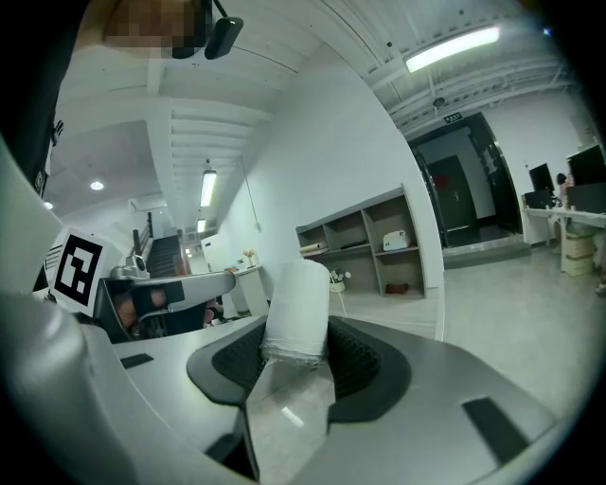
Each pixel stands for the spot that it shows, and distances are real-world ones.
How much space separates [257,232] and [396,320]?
2.508 m

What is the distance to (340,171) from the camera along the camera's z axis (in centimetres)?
121.8

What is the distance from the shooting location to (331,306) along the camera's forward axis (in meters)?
1.108

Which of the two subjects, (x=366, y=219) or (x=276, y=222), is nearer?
(x=366, y=219)

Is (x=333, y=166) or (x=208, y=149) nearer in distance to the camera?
(x=333, y=166)

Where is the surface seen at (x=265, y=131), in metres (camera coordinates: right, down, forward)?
(-0.613, -1.796, 1.915)

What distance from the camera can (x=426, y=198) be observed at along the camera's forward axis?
2.567 feet

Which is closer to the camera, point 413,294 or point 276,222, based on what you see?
point 413,294

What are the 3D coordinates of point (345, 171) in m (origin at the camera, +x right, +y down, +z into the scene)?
(0.369, -0.641, 1.183)

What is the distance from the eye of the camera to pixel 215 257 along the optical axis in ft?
17.220

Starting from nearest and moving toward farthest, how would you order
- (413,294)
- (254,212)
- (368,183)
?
1. (413,294)
2. (368,183)
3. (254,212)

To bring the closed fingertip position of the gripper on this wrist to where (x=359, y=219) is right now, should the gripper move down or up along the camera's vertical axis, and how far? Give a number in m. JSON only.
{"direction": "up", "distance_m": 0.262}

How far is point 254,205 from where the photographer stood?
8.291 ft

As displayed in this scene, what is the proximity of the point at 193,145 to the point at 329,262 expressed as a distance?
2.965m

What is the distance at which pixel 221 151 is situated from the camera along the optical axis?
2315 mm

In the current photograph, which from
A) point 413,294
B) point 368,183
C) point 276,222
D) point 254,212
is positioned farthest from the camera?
point 254,212

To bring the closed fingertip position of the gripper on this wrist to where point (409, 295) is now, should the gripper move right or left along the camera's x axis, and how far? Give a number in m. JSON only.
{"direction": "right", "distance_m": 0.766}

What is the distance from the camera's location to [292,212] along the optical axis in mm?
1809

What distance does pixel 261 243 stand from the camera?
8.478 feet

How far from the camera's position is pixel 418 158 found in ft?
10.340

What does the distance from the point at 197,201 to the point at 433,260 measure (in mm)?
5270

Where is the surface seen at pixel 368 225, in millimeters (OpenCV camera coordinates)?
(486, -131, 1019)

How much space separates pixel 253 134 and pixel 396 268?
299.3 cm

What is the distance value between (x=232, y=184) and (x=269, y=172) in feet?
5.850

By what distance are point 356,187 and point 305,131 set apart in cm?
93.4

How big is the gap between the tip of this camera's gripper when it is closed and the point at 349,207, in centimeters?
119.8

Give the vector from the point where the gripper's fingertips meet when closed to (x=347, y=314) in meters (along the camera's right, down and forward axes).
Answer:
(0.309, 0.443, 0.819)
